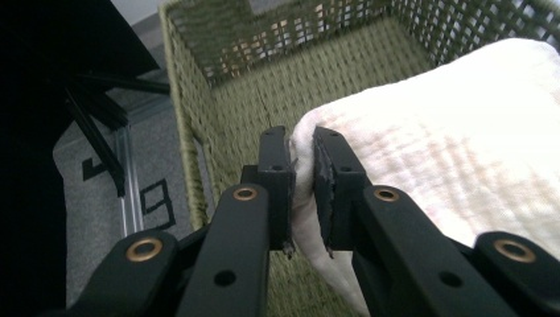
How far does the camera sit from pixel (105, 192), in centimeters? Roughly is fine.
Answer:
~116 cm
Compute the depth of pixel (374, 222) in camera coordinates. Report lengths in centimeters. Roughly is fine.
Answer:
~7 cm
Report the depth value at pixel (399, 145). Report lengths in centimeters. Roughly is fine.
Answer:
~13 cm
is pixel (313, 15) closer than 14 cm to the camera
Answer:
no
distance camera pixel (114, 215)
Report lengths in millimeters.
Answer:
~1100 mm
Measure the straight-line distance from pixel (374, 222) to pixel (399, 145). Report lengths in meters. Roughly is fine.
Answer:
~0.07 m
